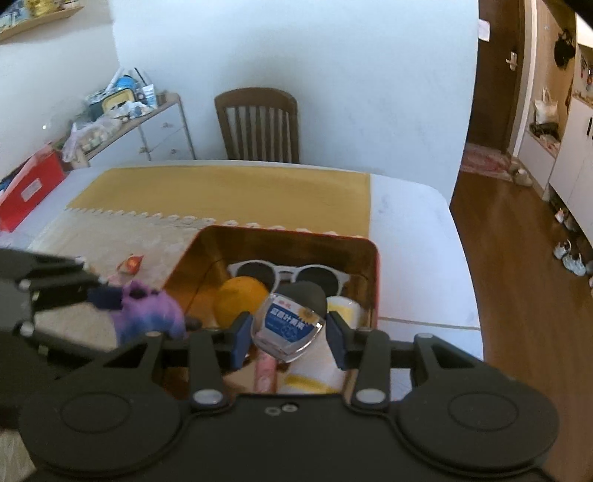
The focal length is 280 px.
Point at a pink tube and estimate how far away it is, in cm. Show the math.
Pixel: (264, 374)
Edge pixels: (254, 371), (277, 373)
Size in the image = √((277 − 254)² + (373 − 371)²) = 23 px
Actual size ≈ 1.8 cm
Distance = focal length × actual size / size in the image = 280 × 1.8 / 23 = 21.9 cm
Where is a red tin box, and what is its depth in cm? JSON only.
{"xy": [374, 266], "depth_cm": 23.1}
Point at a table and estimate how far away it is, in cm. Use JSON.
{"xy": [412, 215], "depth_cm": 36.5}
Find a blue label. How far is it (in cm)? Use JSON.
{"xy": [291, 324], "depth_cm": 13.8}
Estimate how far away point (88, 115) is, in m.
0.82
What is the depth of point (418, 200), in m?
0.39
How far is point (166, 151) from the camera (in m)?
1.09
